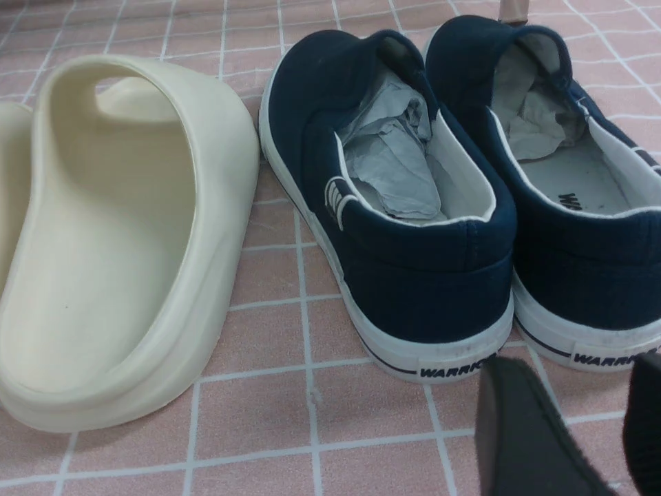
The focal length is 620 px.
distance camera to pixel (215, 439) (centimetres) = 26
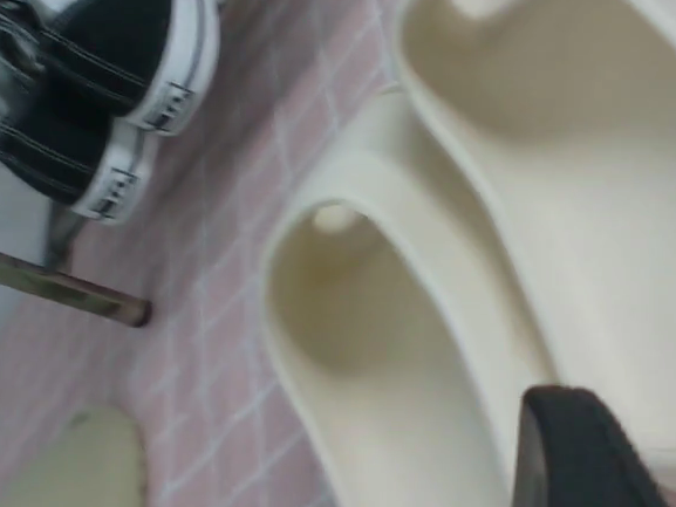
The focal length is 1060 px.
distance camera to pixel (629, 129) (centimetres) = 34
